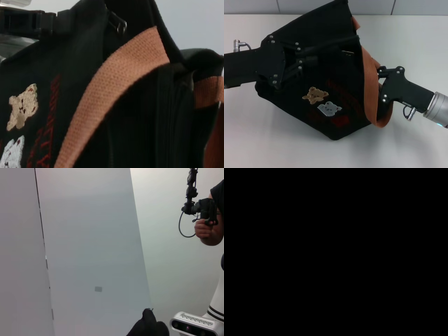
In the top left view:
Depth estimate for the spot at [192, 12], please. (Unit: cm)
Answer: Roughly 74.8 cm.
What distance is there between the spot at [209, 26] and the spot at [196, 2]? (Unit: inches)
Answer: About 3.5 in apart.
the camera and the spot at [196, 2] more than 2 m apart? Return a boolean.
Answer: False
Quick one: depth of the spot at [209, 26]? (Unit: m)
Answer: Somewhere near 0.695 m.
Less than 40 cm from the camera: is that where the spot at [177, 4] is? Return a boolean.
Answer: False
